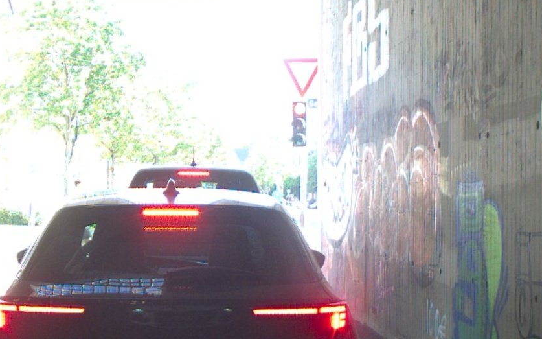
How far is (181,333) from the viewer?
420cm

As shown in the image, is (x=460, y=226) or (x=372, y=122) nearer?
(x=460, y=226)

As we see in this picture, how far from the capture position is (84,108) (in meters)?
58.5

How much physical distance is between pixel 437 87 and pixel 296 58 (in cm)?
1089

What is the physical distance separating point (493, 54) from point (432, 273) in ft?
7.75

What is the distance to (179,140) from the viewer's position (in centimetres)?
7881

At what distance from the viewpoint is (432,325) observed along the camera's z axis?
9.10 metres

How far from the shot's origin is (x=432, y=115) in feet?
30.1

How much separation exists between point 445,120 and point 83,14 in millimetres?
47334

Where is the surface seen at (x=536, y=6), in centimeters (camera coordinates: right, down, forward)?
(164, -96, 659)

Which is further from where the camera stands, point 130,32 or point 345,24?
point 130,32

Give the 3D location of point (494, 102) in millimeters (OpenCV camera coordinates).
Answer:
(1559, -448, 7420)

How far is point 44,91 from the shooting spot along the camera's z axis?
58918 millimetres

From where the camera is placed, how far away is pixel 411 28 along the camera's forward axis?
9.98 meters

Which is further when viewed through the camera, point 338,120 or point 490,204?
point 338,120

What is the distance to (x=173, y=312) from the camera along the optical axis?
13.6 ft

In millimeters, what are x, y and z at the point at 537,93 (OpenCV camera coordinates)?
(1643, -445, 6571)

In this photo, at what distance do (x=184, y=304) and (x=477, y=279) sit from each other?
400cm

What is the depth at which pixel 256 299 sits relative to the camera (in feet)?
14.1

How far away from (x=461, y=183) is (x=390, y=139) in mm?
2773

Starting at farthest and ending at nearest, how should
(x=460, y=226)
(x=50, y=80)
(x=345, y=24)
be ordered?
(x=50, y=80), (x=345, y=24), (x=460, y=226)

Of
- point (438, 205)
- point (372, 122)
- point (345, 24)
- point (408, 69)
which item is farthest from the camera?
point (345, 24)

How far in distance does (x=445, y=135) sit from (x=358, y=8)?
4.48 meters
